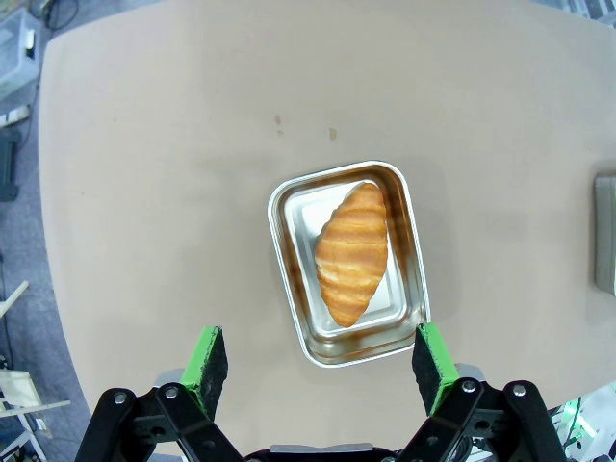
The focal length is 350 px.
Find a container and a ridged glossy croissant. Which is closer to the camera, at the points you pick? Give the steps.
Container: pixel (302, 204), depth ~ 35.5 cm
Ridged glossy croissant: pixel (351, 245), depth ~ 32.0 cm
Compare the depths: 32.0 < 35.5
Closer to the camera: ridged glossy croissant
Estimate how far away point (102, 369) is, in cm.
38.3
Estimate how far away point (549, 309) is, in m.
0.372
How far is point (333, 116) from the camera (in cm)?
34.3
